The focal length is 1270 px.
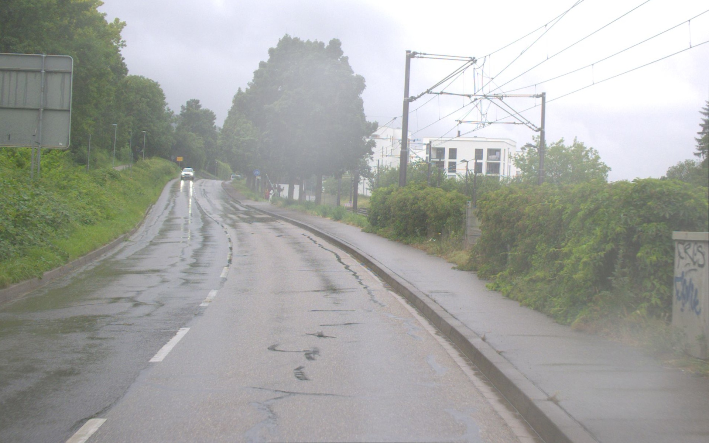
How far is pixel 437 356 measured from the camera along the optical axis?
40.3 ft

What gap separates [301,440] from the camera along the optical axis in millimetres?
8078

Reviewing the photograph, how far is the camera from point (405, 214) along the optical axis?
1640 inches

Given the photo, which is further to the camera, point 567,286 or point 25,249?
point 25,249

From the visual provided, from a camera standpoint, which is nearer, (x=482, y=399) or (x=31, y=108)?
(x=482, y=399)

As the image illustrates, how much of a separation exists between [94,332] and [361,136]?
6225cm

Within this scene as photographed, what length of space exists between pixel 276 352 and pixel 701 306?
13.6 feet

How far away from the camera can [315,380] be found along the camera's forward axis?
10659 mm

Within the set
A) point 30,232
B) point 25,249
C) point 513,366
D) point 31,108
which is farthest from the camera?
point 31,108

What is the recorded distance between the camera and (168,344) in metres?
13.4

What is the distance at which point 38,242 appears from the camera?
79.2ft

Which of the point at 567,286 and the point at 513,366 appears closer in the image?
the point at 513,366

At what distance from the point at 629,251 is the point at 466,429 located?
561 centimetres

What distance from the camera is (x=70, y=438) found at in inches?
323

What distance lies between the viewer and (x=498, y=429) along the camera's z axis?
8535mm

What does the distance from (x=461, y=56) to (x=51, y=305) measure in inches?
1188

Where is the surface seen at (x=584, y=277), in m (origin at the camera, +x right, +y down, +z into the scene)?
(2.69, 0.70, 14.62)

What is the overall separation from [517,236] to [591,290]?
660 centimetres

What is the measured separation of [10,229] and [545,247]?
980 centimetres

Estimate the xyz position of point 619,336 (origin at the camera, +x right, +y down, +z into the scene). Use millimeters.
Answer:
(2714, 1204, 12822)

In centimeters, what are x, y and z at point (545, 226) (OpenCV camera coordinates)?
(289, 14, 1891)

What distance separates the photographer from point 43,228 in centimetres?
2502

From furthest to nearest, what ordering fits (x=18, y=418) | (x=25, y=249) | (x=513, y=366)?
1. (x=25, y=249)
2. (x=513, y=366)
3. (x=18, y=418)
